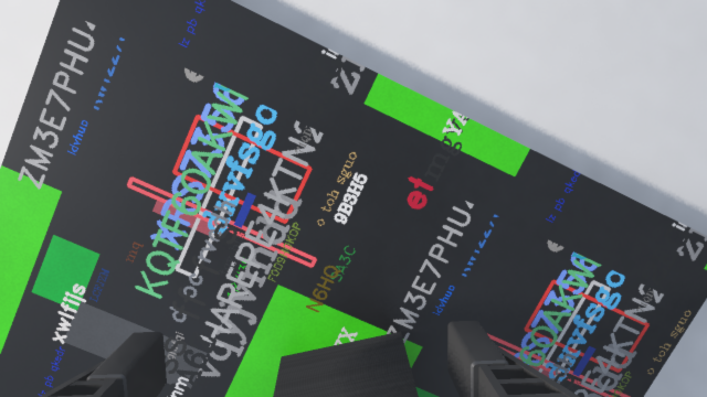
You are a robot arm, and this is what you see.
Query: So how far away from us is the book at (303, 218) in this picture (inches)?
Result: 6.7 inches.
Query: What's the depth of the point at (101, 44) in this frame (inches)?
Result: 6.2 inches.
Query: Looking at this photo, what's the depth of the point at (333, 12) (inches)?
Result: 6.6 inches.
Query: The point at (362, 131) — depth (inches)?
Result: 6.5 inches.
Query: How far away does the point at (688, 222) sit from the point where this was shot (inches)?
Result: 7.3 inches.
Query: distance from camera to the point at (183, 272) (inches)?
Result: 6.8 inches.
